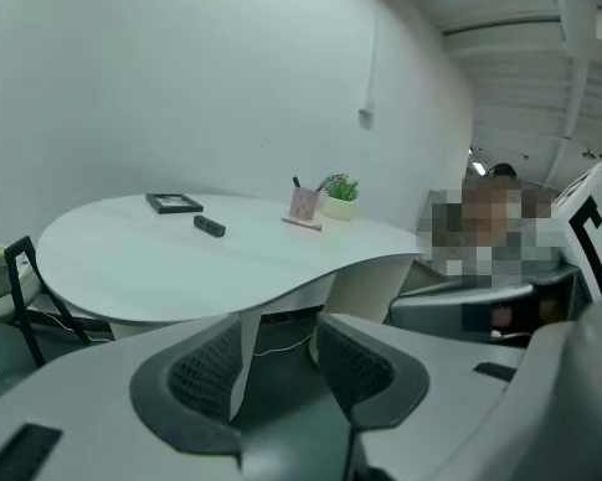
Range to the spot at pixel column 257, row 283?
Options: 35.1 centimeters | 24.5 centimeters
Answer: 24.5 centimeters
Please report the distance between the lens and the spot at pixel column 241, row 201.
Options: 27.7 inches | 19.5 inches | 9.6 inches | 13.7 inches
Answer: 27.7 inches
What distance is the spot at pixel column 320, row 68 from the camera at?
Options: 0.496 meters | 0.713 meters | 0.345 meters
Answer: 0.713 meters
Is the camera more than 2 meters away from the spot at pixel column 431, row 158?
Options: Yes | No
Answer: No
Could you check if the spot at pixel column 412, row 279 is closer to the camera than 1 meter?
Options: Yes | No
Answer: No
